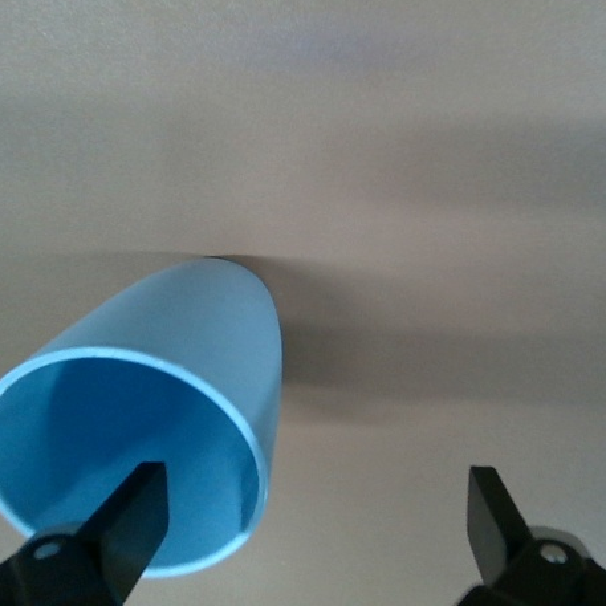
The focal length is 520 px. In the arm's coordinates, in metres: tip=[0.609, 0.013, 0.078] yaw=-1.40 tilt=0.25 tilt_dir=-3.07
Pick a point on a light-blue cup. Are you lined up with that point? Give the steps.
Light-blue cup: at (116, 407)
Where the gripper would land: (335, 355)
Error right in the picture ≈ -0.080 m
Error up in the picture ≈ 0.004 m
Picture right, in the arm's axes = (cos(yaw), sin(yaw)) = (cos(-1.40), sin(-1.40)) = (0.170, -0.985)
Picture up, in the arm's axes = (-sin(yaw), cos(yaw)) = (0.985, 0.170)
Move = error right × picture right + error up × picture up = -0.080 × (0.170, -0.985) + 0.004 × (0.985, 0.170) = (-0.010, 0.079) m
Target = tip + move = (0.609, 0.013) + (-0.010, 0.079) = (0.599, 0.092) m
Distance to move = √((-0.010)² + 0.079²) = 0.080 m
Lined up (within 0.02 m)? 0.080 ≥ 0.02, so no
